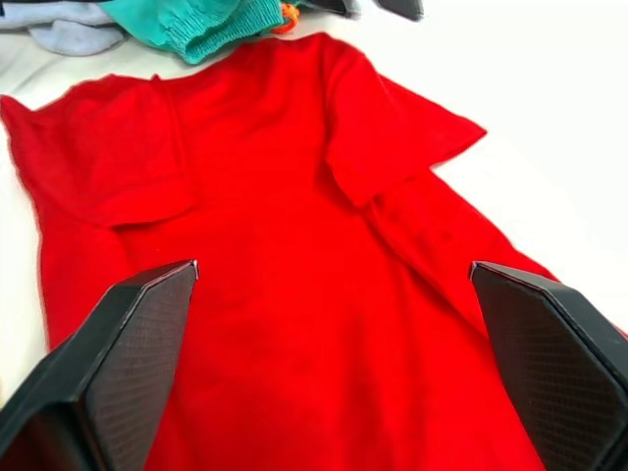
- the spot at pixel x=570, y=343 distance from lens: 6.4 centimetres.
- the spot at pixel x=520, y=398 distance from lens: 7.9 centimetres.
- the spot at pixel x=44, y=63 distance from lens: 31.4 centimetres.
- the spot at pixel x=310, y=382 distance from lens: 16.5 centimetres.
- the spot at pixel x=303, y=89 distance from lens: 29.3 centimetres.
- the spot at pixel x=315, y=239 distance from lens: 21.1 centimetres.
